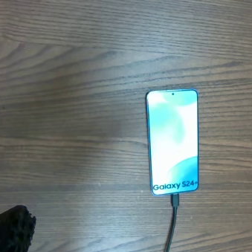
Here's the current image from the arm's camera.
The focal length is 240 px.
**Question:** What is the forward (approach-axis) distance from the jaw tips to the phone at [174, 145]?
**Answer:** 24.4 centimeters

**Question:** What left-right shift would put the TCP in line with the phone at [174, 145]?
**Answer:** right: 3.7 centimeters

